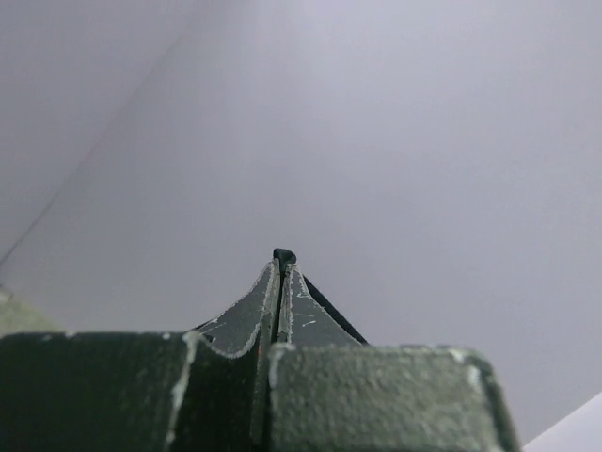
[INFO] pixel x=575, y=387 distance to camera (mm): 842
[INFO] pixel x=582, y=301 camera depth (mm): 767
[INFO] direct distance pixel x=564, y=38–pixel x=575, y=387 (mm): 749
[INFO] far object pixel x=570, y=255 vs pixel x=564, y=38: pixel x=570, y=255
[INFO] pixel x=198, y=203 distance to camera (mm): 714
[INFO] distance from camera to pixel x=216, y=80 (mm): 646
[INFO] depth reading for pixel x=337, y=199 (mm): 712
